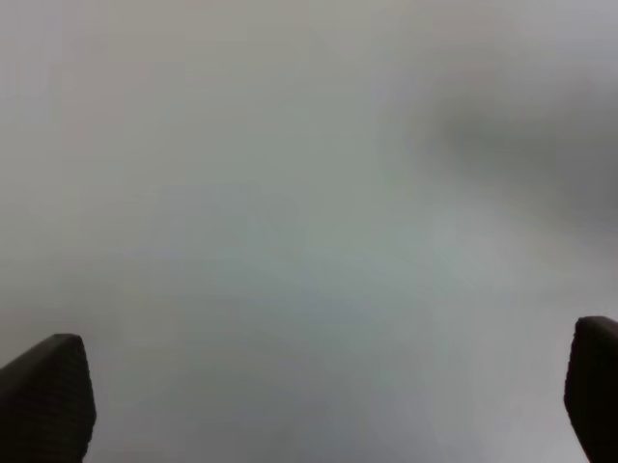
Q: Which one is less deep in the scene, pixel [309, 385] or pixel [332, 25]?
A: pixel [309, 385]
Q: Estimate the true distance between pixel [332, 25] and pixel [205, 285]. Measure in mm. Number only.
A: 217
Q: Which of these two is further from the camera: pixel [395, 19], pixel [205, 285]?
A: pixel [395, 19]
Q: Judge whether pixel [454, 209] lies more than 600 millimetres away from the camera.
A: no
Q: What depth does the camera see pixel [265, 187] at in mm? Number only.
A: 401
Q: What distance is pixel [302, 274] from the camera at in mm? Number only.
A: 384
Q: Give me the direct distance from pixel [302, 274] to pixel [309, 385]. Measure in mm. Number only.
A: 70
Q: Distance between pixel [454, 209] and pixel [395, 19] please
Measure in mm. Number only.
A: 155
